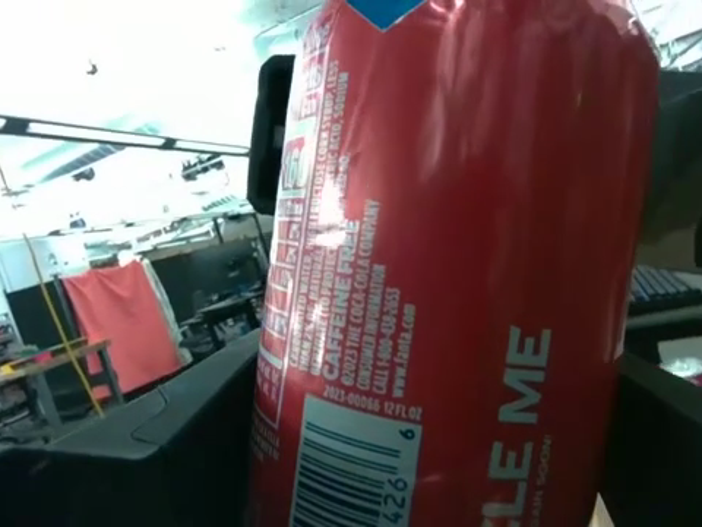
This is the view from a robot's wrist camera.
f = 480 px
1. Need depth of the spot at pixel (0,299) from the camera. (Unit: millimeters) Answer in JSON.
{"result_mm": 4522}
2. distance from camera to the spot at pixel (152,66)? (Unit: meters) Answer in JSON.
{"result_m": 3.673}
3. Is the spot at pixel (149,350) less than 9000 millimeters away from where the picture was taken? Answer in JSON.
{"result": true}
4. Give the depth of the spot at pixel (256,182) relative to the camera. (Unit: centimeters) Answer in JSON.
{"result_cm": 18.4}
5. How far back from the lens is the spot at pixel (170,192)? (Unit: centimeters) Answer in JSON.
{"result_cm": 492.6}
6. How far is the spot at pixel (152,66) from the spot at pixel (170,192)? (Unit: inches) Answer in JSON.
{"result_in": 59.5}
